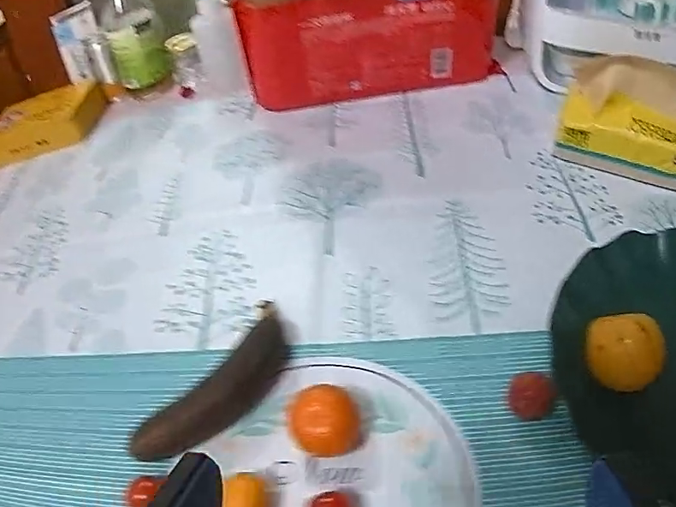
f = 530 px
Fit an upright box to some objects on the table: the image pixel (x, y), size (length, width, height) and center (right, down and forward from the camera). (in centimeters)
dark brown banana: [228, 393]; [14.0, 4.4, 2.8]; [-8.0, 9.6, 34.2] cm

